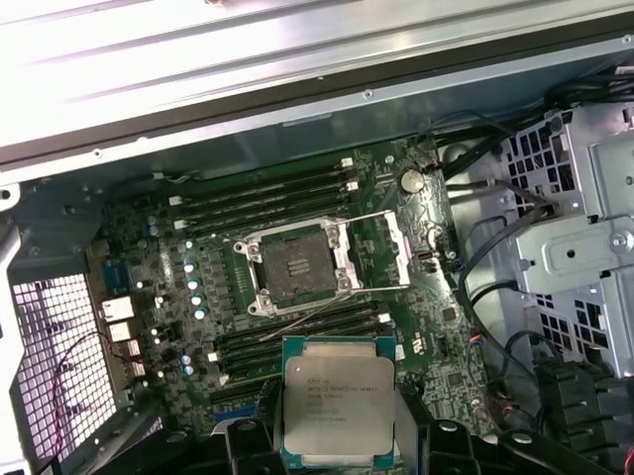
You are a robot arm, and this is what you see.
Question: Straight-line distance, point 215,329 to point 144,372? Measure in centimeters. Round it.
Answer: The distance is about 7 cm.

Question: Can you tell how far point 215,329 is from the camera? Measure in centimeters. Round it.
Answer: 35 cm from the camera.

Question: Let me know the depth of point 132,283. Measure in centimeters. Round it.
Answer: The camera is 34 cm from point 132,283.

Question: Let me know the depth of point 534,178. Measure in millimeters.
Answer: It's 323 mm away.

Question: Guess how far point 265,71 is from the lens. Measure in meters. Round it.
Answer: Roughly 0.36 m from the viewpoint.

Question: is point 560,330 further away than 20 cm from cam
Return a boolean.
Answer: true

